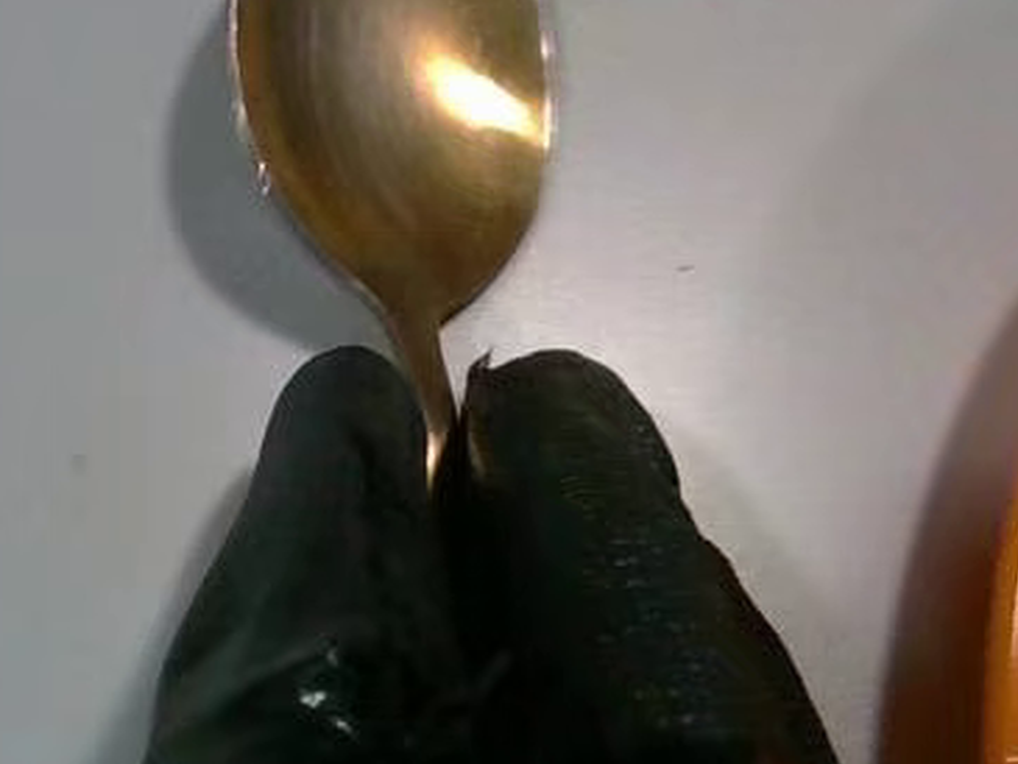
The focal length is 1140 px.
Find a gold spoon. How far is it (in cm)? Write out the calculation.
Pixel: (394, 26)
Endpoints: (238, 113), (552, 96)
Size in the image = √((552 - 238)² + (113 - 96)²) = 314 px
Actual size ≈ 3.0 cm
Depth = focal length × actual size / size in the image = 1140 × 3.0 / 314 = 10.9 cm
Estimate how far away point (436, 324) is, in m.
0.10
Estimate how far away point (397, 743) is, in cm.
6.2
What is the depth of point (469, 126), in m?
0.11
